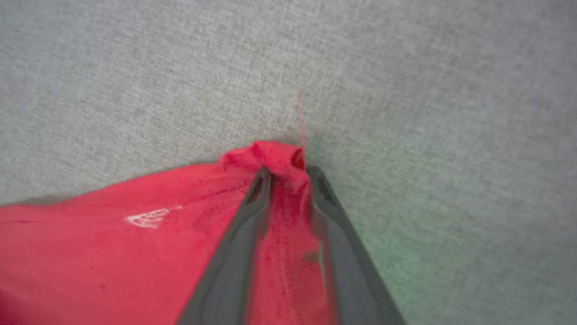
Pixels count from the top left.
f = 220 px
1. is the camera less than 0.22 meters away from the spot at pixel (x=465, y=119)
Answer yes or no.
yes
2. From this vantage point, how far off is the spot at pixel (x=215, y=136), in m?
I'd estimate 0.111 meters.
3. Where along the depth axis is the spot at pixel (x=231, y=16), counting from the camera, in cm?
9.9 centimeters, roughly.
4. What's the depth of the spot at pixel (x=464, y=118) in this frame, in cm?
Somewhere near 9.2 centimeters.
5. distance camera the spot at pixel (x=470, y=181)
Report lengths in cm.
Approximately 9.3 centimeters.
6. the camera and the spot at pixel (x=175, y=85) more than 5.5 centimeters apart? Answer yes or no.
yes
